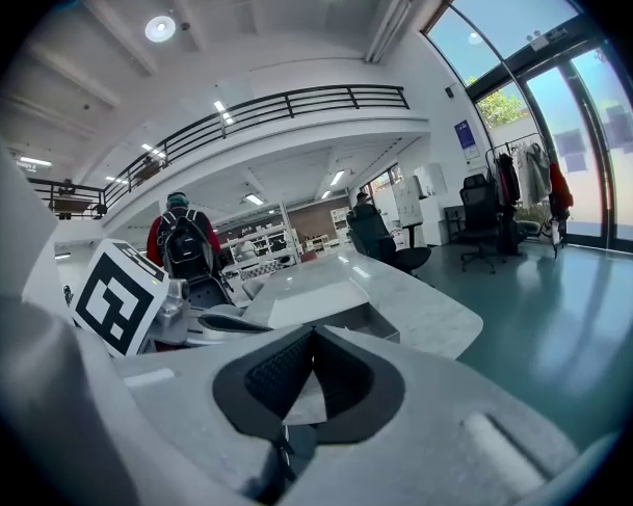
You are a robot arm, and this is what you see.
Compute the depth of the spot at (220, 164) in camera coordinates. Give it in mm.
2093 mm.

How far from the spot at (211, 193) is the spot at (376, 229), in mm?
Just about 3861 mm.

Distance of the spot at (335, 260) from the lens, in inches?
The camera is 45.3 in from the spot at (335, 260).

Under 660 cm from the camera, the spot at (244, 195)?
yes

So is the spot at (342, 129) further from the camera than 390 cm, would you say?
no

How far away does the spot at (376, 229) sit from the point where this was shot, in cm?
178.5 cm.

